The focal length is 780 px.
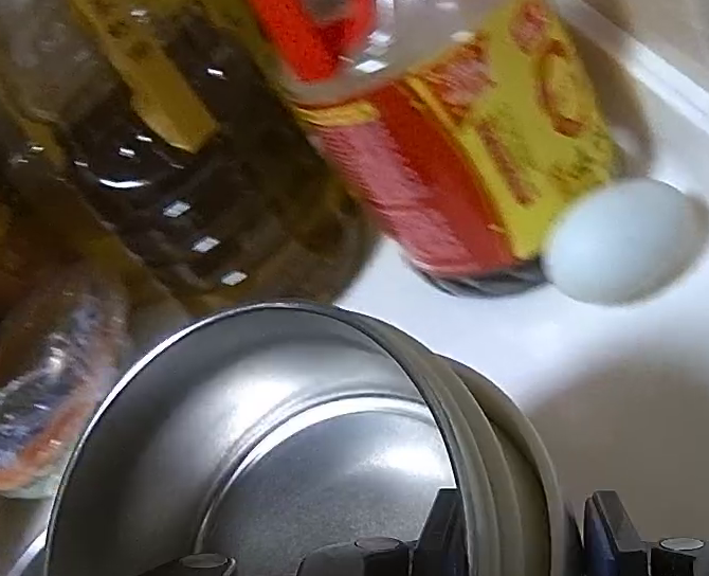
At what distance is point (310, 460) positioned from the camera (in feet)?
0.600

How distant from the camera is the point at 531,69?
28.4cm

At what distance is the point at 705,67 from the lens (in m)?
0.264

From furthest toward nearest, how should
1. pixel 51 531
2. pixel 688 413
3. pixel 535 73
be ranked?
pixel 535 73 → pixel 688 413 → pixel 51 531

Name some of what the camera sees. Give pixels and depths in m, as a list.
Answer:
- egg (628, 239): 0.287 m
- red-handled bottle (400, 12): 0.269 m

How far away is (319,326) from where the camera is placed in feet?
0.529

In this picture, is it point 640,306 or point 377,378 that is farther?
point 640,306

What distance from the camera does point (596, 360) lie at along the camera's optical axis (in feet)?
0.976

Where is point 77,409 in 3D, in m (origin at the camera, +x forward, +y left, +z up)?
(0.394, 0.146, -0.060)

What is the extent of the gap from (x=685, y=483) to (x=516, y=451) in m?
0.140

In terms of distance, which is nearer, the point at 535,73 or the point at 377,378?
the point at 377,378

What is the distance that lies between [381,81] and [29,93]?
17.7 centimetres

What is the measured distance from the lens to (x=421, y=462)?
170 mm

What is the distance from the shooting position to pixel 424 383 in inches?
5.08

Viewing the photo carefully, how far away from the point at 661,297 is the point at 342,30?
0.161 metres

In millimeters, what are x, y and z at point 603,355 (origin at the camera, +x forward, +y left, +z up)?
(297, -96, -26)

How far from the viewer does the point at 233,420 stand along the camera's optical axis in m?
0.183

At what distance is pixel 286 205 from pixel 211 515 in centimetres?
22.7
